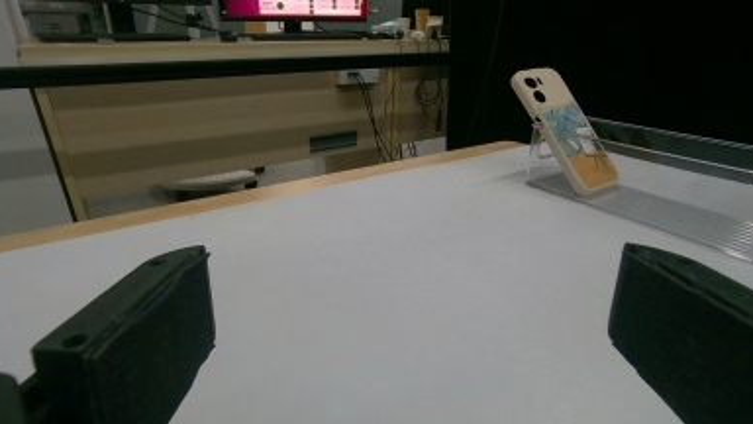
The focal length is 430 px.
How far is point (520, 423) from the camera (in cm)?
20.7
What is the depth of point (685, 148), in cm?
43.8
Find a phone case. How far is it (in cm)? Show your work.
Position in the image: (540, 85)
Endpoints: (529, 69), (601, 188)
Apparent size = √((601 - 529)² + (188 - 69)²) = 139 px
Real size ≈ 16.7 cm
Distance from the camera = focal length · real size / apparent size = 430 · 16.7 / 139 = 51.7 cm
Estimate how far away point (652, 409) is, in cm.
21.5
